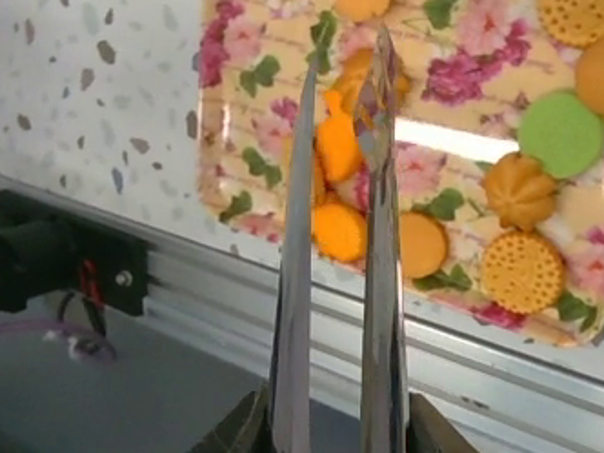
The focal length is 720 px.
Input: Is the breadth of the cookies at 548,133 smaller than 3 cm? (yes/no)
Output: no
